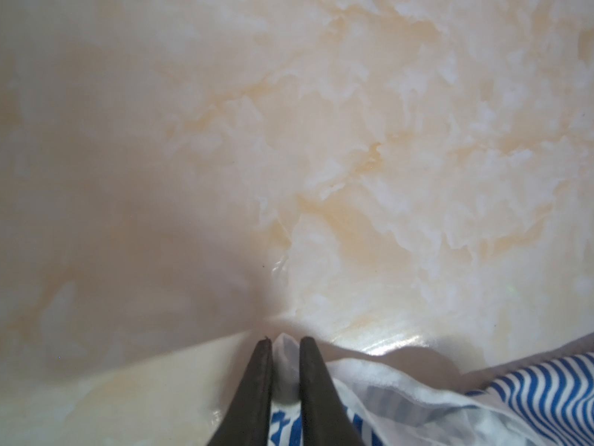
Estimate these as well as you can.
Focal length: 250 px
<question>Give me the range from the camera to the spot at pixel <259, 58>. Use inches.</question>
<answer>4.0 in from the camera.</answer>
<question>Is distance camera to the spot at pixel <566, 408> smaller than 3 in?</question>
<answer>No</answer>
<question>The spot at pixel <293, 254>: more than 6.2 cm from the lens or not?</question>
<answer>Yes</answer>
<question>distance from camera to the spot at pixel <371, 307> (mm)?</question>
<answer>I'd estimate 127 mm.</answer>
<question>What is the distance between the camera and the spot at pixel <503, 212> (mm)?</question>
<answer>Looks like 146 mm.</answer>
